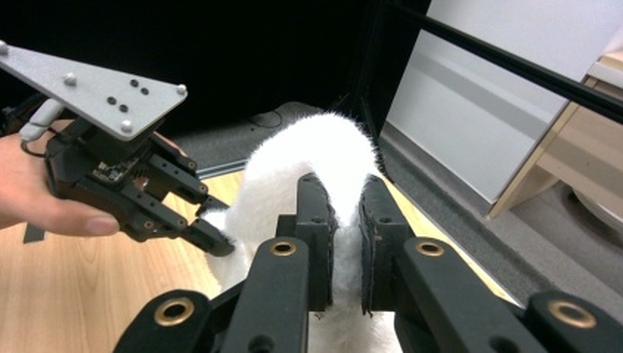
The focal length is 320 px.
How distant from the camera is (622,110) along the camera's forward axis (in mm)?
739

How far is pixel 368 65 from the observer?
55.94 inches

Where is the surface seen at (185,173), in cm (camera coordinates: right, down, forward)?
(-10.1, -0.2, 25.6)

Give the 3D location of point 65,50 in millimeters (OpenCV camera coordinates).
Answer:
(-855, -437, 1102)

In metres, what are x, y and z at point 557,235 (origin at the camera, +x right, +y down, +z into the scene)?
(1.083, 0.260, 1.403)

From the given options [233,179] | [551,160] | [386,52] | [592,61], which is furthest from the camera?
[386,52]

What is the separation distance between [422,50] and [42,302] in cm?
158.9

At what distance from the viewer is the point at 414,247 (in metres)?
0.071

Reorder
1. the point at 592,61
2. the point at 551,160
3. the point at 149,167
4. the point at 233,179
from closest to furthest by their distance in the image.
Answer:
the point at 149,167 < the point at 233,179 < the point at 592,61 < the point at 551,160

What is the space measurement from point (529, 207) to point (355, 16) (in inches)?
48.25

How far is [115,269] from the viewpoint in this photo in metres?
0.385

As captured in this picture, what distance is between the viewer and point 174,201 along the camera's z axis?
477 millimetres

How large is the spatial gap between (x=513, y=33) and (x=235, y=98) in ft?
3.911

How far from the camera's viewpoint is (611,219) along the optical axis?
1.374m

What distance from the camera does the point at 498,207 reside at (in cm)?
139.2

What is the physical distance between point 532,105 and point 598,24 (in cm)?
29.4

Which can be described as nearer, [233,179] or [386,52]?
[233,179]

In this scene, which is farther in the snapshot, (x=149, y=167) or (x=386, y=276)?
(x=149, y=167)

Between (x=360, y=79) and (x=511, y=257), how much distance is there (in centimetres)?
97.6

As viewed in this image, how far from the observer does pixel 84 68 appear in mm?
175

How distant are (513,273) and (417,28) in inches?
39.76

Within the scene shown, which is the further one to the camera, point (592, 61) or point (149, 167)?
point (592, 61)

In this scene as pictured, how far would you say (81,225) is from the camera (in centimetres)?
20.6
